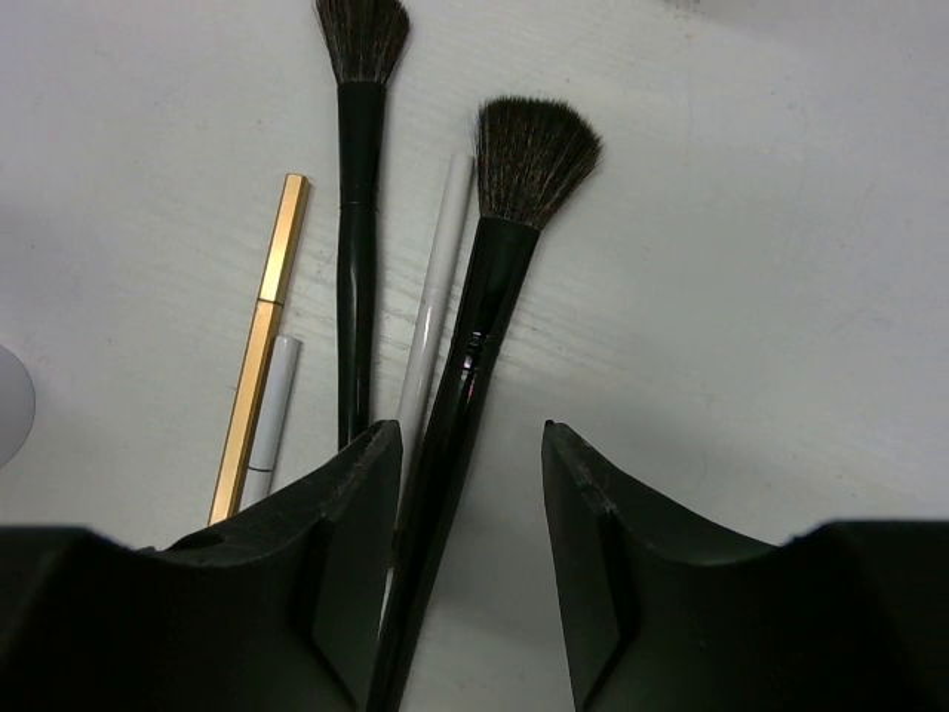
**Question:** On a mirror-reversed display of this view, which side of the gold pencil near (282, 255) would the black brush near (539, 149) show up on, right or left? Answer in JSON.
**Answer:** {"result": "left"}

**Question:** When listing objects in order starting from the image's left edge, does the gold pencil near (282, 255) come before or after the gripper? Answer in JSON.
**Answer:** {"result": "before"}

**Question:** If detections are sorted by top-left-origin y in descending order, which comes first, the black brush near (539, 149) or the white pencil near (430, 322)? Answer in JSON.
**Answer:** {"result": "the white pencil"}

